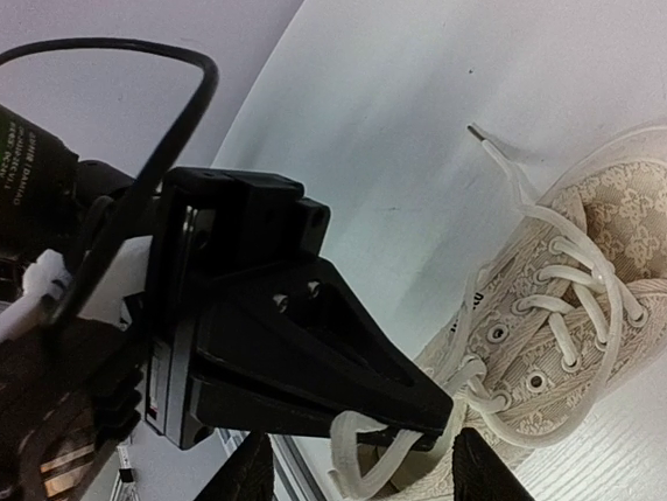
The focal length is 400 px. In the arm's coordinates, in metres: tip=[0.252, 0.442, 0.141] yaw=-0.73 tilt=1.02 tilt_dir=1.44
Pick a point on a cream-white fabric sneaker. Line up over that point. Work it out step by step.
Cream-white fabric sneaker: pixel (567, 283)
Where the gripper would land: (440, 429)
Error right in the image ≈ 0.032 m
Error up in the image ≈ 0.050 m
Image right, in the arm's axes = (cos(yaw), sin(yaw)) = (cos(-0.73), sin(-0.73)) = (0.745, -0.667)
Image up, in the arm's axes = (-sin(yaw), cos(yaw)) = (0.667, 0.745)
Move = error right × image right + error up × image up = 0.032 × (0.745, -0.667) + 0.050 × (0.667, 0.745) = (0.057, 0.016) m
Goal = tip + move = (0.252, 0.442) + (0.057, 0.016) = (0.309, 0.458) m
Distance to move = √(0.057² + 0.016²) = 0.059 m
Lined up before the move (within 0.02 m)? 0.059 ≥ 0.02, so no
